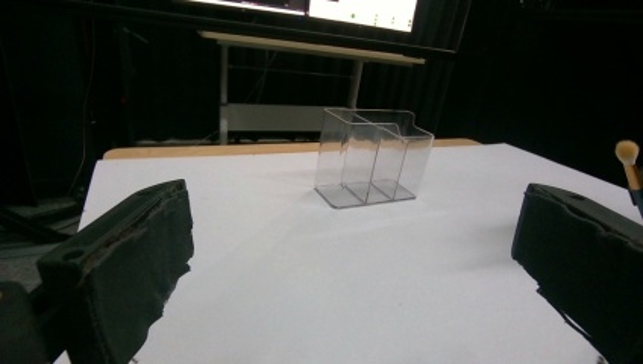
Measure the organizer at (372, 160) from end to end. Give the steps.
Physical span ≈ 13.3 cm
Endpoints: (318, 157), (426, 161)
Span in the image = √((426 − 318)² + (161 − 157)²) = 108 px
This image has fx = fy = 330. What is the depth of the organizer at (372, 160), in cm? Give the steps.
Distance = focal length × physical span / span in the image = 330 × 13.3 / 108 = 40.6 cm
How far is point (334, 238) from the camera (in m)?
0.325
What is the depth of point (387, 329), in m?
0.231
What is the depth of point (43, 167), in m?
1.264
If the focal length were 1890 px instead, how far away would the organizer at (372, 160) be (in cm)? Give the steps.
Distance = focal length × physical span / span in the image = 1890 × 13.3 / 108 = 232.8 cm
